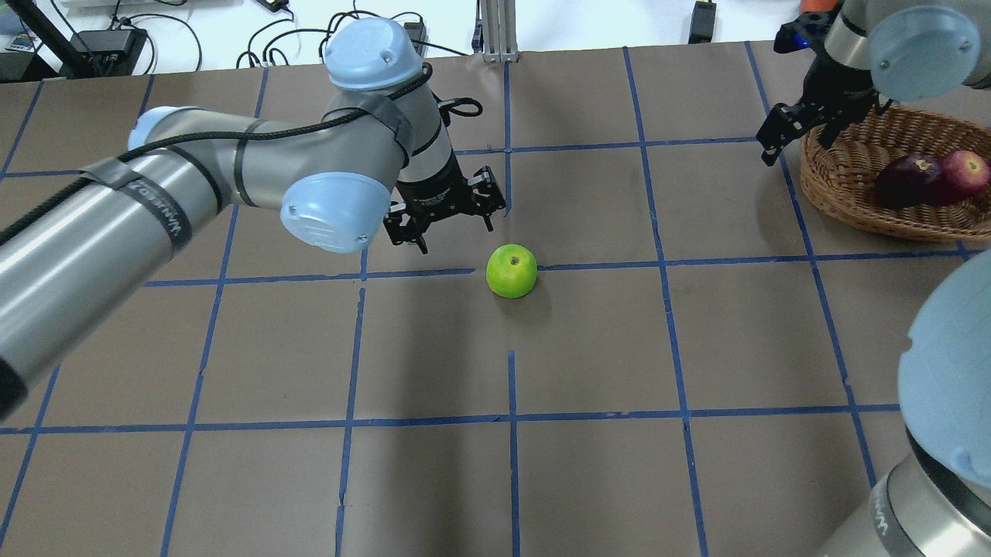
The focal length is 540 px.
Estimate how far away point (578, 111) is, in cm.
100.7
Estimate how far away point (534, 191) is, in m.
0.945
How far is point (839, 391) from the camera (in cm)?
77.6
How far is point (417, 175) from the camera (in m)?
0.550
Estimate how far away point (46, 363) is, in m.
0.317
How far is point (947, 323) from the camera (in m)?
0.274
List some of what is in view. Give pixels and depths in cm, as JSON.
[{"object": "black box device", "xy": [94, 53], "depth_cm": 121.9}, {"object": "aluminium frame post", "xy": [498, 24], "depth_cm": 98.7}]
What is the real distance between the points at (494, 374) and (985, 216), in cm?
81.6
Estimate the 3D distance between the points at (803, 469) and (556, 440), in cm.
33.8
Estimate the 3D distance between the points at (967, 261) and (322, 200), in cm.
39.3
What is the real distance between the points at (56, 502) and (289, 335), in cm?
38.5
